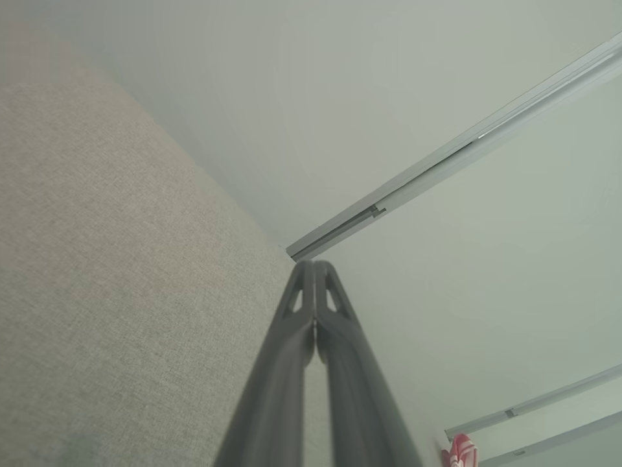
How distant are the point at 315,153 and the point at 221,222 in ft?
1.201

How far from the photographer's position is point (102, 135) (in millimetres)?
267

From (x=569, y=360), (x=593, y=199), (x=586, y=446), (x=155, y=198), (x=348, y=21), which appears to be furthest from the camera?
(x=586, y=446)

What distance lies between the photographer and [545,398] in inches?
42.71

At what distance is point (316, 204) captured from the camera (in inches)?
28.77

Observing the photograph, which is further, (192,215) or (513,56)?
(513,56)

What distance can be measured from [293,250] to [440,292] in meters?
0.418

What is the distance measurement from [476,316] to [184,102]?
36.15 inches

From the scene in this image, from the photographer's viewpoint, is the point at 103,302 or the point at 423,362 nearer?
the point at 103,302

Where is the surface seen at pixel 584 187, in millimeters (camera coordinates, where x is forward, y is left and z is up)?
(709, -637, 106)

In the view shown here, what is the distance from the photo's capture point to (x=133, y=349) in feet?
0.612

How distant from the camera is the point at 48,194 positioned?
195 millimetres

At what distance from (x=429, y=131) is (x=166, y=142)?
51.2 centimetres

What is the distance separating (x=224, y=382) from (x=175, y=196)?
174 millimetres

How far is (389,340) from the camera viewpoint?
3.150 feet

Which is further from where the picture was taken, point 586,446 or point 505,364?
point 586,446

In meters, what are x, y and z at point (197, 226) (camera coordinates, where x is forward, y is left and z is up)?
(0.306, 0.108, 0.006)

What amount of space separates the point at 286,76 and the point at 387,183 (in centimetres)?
30.8

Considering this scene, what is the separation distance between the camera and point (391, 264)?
2.686ft

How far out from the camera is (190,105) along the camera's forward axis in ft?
2.007

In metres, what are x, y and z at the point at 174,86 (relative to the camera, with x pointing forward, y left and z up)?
(0.594, 0.257, 0.276)

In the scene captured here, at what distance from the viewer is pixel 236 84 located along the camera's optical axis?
0.593m

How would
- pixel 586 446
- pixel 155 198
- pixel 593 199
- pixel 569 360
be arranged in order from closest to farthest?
pixel 155 198
pixel 593 199
pixel 569 360
pixel 586 446
